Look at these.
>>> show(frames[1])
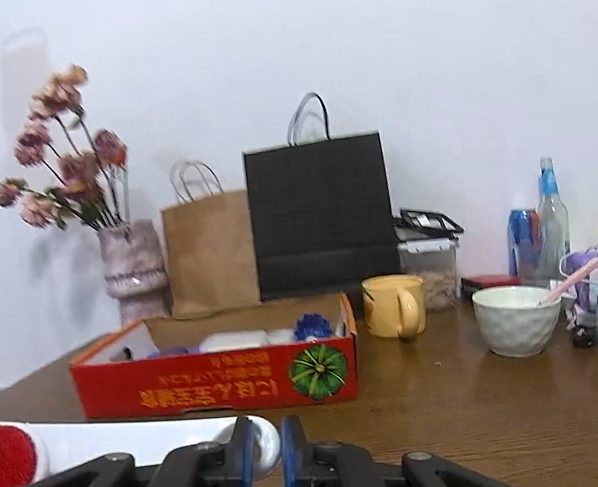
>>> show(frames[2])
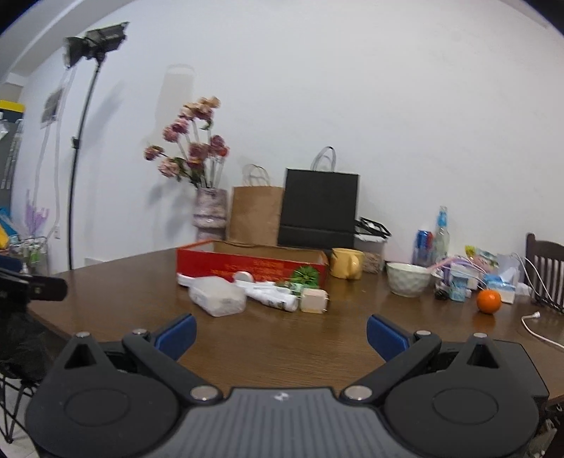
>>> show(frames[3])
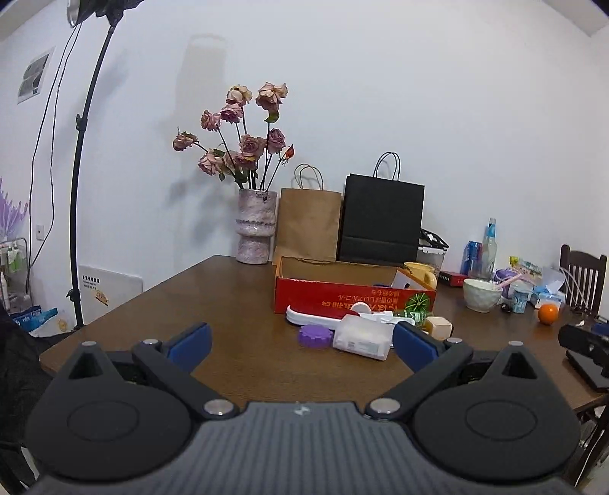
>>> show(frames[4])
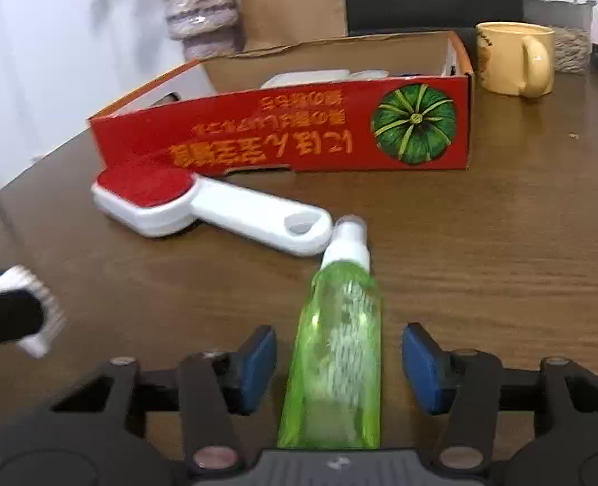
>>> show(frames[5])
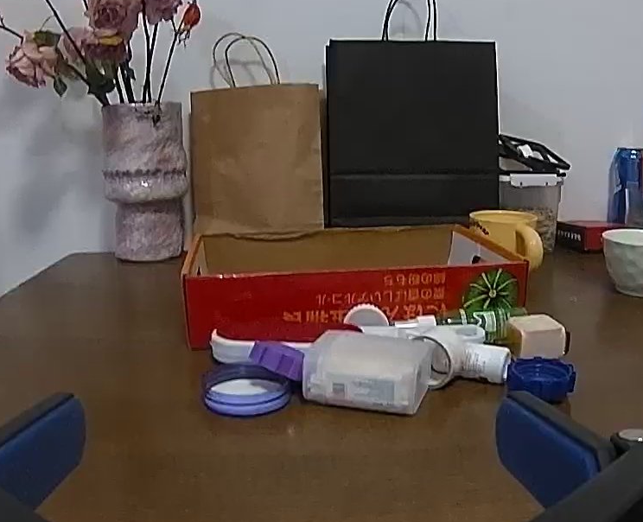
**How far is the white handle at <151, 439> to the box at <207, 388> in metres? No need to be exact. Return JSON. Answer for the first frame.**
{"estimate_m": 0.29}

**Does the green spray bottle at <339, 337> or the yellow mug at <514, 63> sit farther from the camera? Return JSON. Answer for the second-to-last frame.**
{"estimate": "yellow mug"}

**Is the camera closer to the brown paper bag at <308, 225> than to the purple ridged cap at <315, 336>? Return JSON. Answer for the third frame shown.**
{"estimate": false}

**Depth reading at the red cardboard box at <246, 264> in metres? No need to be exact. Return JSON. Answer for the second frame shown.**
{"estimate_m": 0.54}

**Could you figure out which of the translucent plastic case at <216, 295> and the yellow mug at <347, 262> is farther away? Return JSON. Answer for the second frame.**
{"estimate": "yellow mug"}

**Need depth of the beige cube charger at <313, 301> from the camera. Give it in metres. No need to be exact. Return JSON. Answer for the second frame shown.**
{"estimate_m": 0.44}

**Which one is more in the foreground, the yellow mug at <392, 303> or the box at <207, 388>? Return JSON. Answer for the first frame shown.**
{"estimate": "box"}

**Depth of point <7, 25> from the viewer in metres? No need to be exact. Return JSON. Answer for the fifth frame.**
{"estimate_m": 0.98}

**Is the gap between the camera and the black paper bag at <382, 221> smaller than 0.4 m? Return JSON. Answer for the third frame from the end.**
{"estimate": false}

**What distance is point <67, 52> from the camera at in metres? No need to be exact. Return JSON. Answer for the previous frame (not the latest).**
{"estimate_m": 0.93}

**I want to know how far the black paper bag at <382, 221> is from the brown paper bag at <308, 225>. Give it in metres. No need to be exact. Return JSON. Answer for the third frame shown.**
{"estimate_m": 0.24}

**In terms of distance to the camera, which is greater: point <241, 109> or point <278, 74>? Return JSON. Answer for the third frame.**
{"estimate": "point <278, 74>"}

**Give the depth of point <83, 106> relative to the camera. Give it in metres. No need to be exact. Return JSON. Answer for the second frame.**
{"estimate_m": 1.17}

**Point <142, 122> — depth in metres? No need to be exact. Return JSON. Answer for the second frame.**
{"estimate_m": 1.09}

